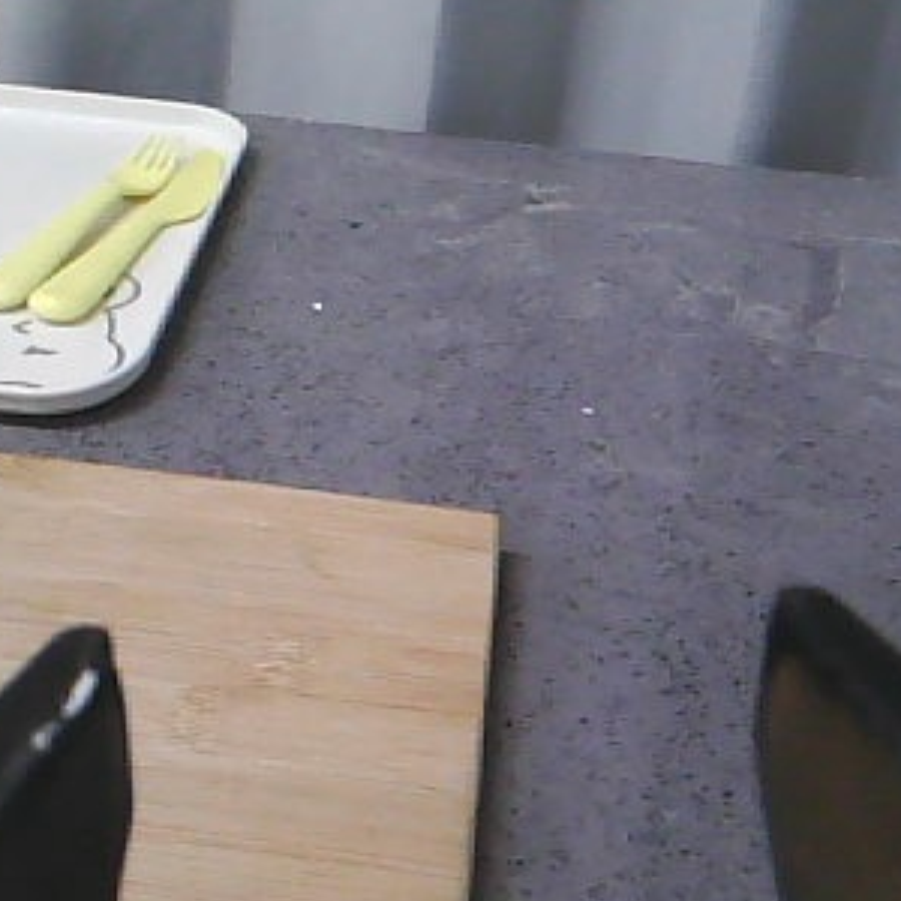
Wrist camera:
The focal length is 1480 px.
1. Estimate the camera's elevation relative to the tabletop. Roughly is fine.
The camera is at 27 cm.
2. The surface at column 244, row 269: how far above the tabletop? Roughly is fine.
It's 0 cm up.
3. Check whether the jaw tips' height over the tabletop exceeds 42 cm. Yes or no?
No.
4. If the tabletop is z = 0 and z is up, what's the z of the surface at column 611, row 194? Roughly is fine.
It's 0 cm up.
